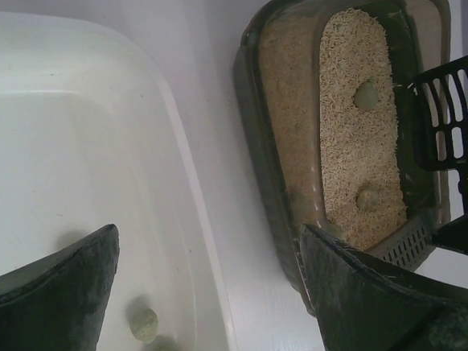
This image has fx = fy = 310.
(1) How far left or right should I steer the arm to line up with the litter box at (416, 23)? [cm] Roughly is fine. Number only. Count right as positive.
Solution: +25
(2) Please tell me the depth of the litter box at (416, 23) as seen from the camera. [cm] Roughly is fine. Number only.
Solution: 37
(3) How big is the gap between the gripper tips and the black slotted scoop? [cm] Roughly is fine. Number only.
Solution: 32
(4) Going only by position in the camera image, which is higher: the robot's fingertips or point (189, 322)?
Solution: the robot's fingertips
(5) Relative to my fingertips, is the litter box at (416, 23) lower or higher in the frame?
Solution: higher
